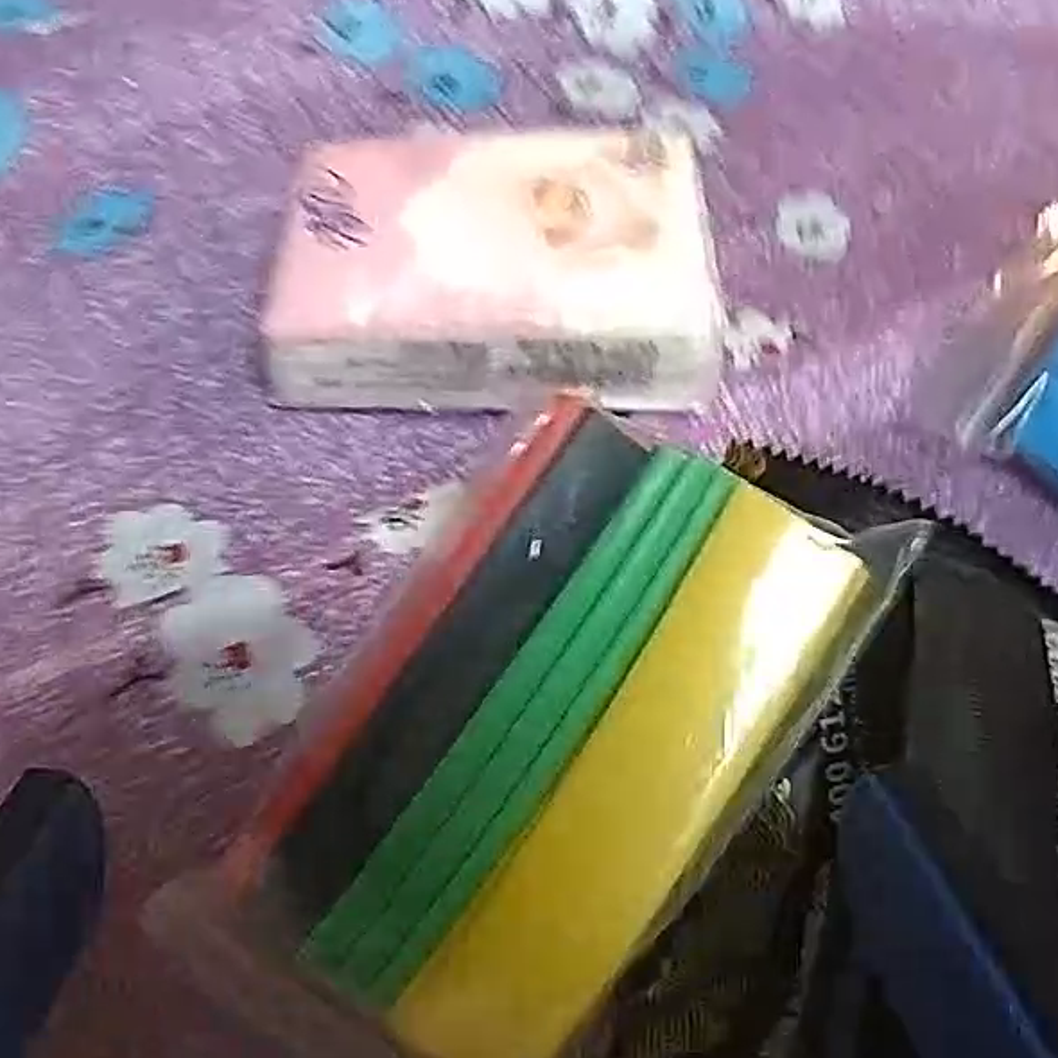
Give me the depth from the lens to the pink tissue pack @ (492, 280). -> about 17 centimeters
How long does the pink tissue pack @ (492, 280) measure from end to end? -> about 7 centimeters
